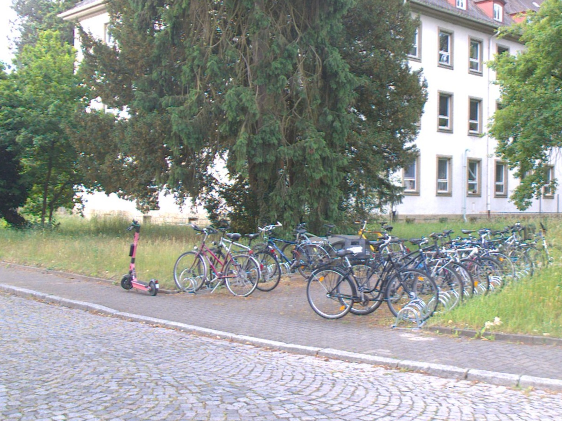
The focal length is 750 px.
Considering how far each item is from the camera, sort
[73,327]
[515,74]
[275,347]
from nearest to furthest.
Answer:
1. [275,347]
2. [73,327]
3. [515,74]

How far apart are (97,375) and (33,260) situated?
12.3m

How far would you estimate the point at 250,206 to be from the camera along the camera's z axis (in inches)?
881

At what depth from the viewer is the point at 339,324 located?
32.6ft

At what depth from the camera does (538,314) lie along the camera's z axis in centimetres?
906

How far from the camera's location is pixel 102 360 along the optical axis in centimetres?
790

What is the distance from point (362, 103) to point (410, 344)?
50.7 feet

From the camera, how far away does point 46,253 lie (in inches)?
764

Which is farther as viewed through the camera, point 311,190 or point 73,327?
point 311,190

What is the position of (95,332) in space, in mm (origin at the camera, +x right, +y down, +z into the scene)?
(-2310, 1455, 9595)

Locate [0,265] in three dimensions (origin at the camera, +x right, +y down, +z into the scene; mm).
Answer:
(-6961, 1305, 19307)

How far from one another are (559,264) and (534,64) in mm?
23106

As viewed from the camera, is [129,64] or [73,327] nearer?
[73,327]

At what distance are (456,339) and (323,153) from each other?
10433 millimetres

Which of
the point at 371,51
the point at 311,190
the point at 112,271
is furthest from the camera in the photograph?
the point at 371,51

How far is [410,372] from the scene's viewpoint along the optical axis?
7479mm

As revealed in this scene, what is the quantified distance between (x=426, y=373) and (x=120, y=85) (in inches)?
604

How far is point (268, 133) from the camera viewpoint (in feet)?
60.6

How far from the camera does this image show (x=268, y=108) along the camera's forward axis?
18685 millimetres

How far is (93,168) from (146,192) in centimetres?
226

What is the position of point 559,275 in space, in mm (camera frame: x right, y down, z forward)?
(3539, 789, 9232)

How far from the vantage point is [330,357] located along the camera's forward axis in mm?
8195

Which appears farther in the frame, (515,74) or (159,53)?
(515,74)
